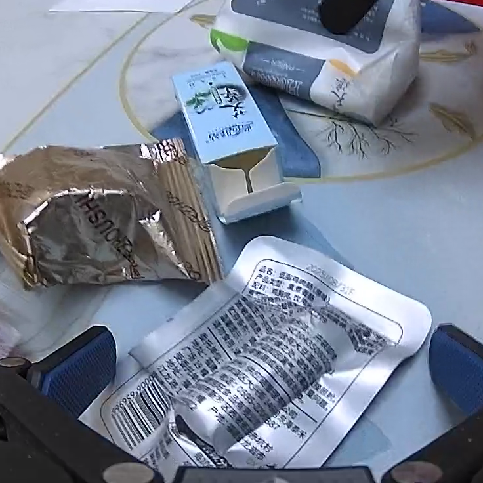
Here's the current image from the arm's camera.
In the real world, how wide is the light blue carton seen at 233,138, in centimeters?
3.0 cm
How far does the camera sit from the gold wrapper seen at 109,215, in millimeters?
158 mm
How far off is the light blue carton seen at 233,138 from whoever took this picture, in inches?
7.4 in
